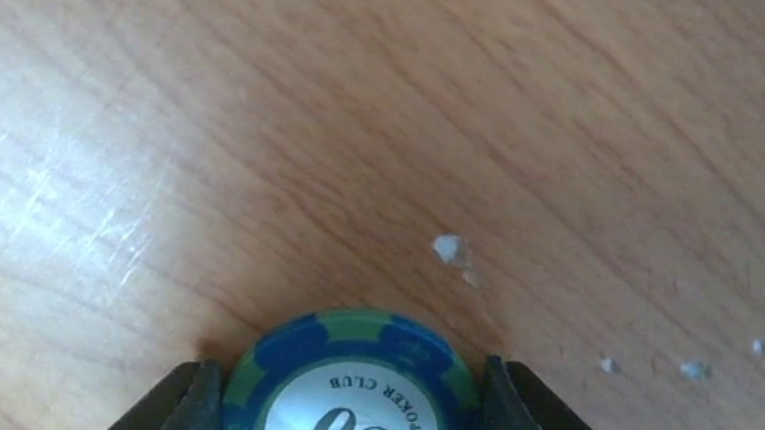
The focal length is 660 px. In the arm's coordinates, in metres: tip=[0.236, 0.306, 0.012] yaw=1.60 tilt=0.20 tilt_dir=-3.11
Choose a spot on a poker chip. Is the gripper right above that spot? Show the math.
Poker chip: at (350, 409)
Going straight down, the gripper lands at: (349, 396)
Error right in the image ≈ 0.001 m
Error up in the image ≈ 0.001 m
Image right, in the arm's axes = (cos(yaw), sin(yaw)) = (cos(1.60), sin(1.60)) = (-0.029, 1.000)
Image up, in the arm's axes = (-sin(yaw), cos(yaw)) = (-1.000, -0.029)
Move = error right * image right + error up * image up = 0.001 * (-0.029, 1.000) + 0.001 * (-1.000, -0.029) = (-0.001, 0.001) m
Target = tip + move = (0.236, 0.306) + (-0.001, 0.001) = (0.235, 0.307) m
Length of the move = sqrt((-0.001)^2 + 0.001^2) = 0.001 m
Lined up (within 0.02 m)? 0.001 < 0.02, so yes
